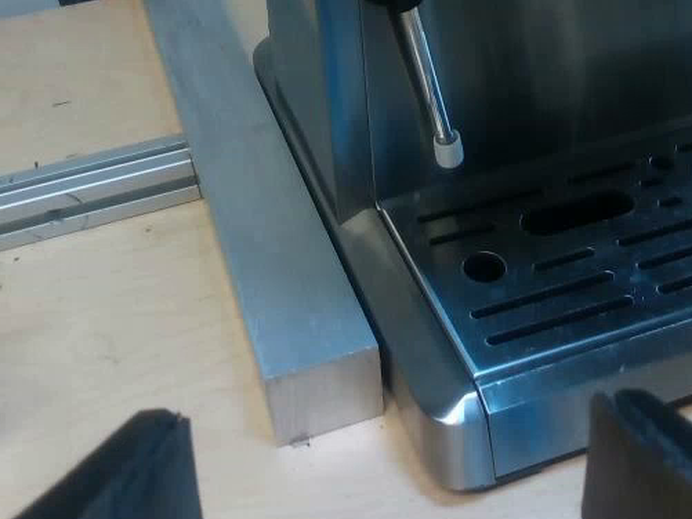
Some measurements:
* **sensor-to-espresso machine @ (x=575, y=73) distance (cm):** 39
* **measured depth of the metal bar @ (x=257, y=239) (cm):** 40
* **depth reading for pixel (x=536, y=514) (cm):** 35
